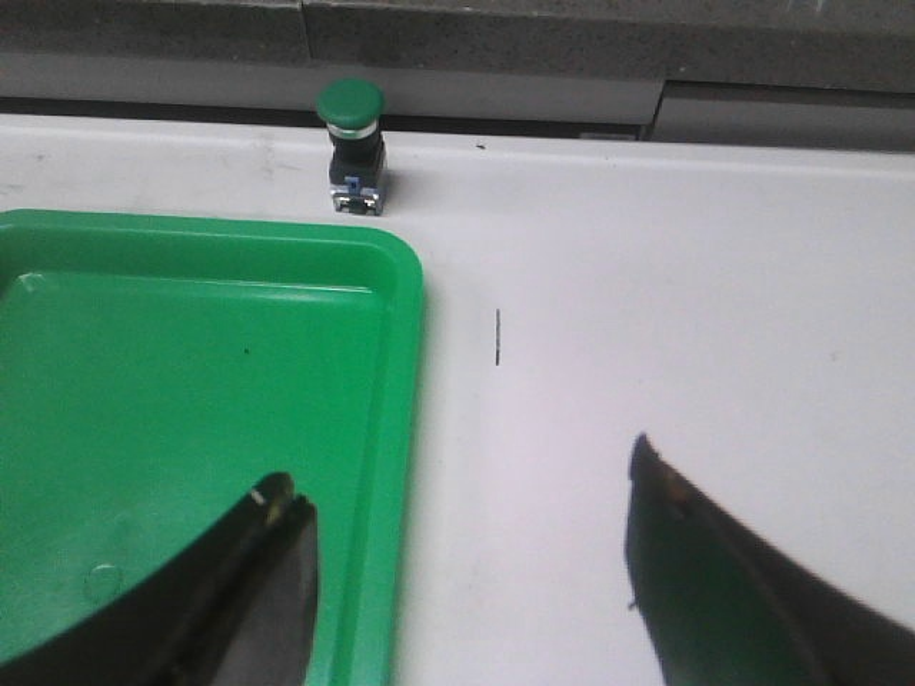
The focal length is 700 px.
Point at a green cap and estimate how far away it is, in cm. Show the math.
Location: (350, 103)
Endpoints: (318, 104), (383, 104)
Apparent size = 383 - 318 = 65 px
Actual size ≈ 3.6 cm
Distance from the camera = focal length * actual size / apparent size = 700 * 3.6 / 65 = 38.8 cm
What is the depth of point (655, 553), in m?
0.100
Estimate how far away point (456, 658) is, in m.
0.299
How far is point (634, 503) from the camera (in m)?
0.109
